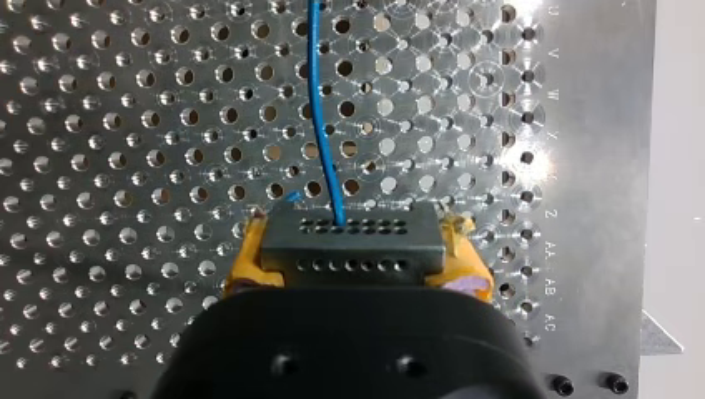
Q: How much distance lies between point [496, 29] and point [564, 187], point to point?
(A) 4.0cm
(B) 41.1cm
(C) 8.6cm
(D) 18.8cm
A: C
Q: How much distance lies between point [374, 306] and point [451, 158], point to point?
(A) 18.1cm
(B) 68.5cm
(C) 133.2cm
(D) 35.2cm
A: A
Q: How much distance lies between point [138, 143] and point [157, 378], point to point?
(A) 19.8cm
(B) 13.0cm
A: B
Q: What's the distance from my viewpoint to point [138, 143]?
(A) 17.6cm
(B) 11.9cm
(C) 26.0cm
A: C
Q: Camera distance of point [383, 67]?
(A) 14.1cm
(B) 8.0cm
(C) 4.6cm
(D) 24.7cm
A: D
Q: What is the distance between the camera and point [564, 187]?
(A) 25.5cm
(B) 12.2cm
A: A
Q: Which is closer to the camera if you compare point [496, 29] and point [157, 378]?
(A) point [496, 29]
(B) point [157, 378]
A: A
